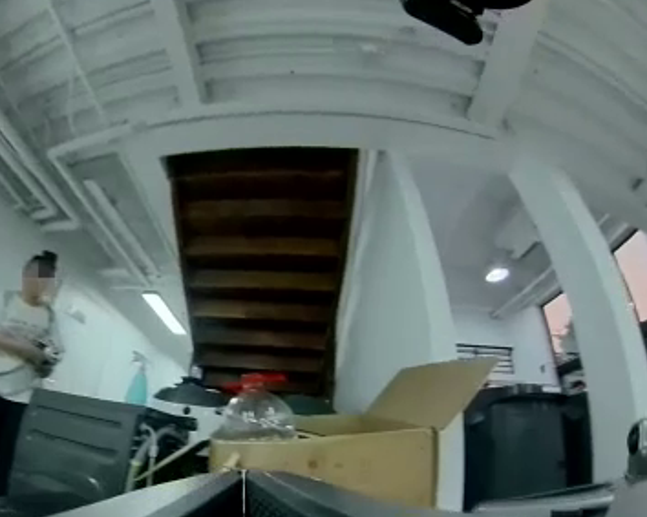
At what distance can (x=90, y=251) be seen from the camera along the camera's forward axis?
2345 millimetres

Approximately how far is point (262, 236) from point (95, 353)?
7.991 ft

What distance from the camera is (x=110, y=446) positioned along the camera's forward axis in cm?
52.4

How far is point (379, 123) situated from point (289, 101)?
1.650 ft

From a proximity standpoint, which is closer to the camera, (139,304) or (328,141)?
(328,141)

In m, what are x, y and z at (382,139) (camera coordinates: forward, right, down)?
(1.717, 0.365, -0.706)

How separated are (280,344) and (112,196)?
1.98 metres

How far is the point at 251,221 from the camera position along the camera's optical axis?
2.02m

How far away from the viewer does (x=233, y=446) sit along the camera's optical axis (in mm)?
516

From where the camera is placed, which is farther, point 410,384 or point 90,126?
point 90,126

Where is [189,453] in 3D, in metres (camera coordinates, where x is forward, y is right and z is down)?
(0.513, -0.318, 0.483)

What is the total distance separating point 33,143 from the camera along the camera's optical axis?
1414 mm

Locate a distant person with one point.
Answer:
(8, 382)

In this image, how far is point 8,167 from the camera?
1.26 metres

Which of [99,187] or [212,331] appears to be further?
[212,331]

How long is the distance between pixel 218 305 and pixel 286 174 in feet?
3.96

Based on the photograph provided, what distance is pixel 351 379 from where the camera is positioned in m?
2.13

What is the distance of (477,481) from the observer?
32.11 inches
